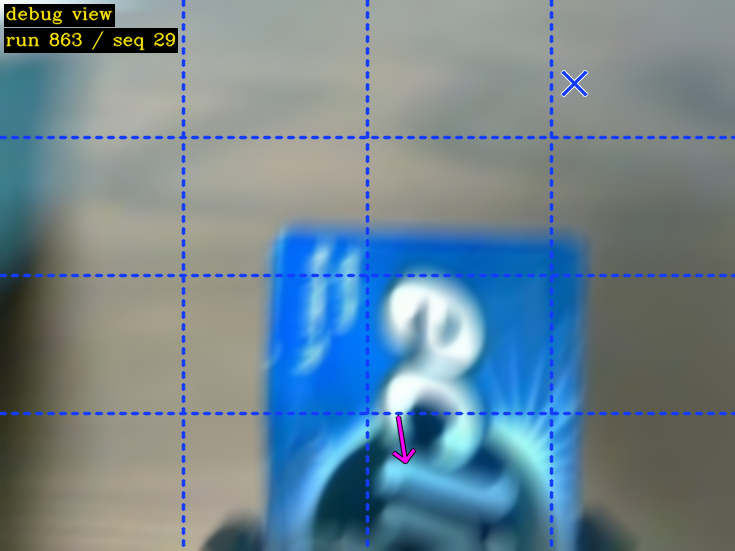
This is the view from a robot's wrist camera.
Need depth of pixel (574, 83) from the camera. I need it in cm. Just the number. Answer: 28.5
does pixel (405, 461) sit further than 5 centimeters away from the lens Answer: Yep
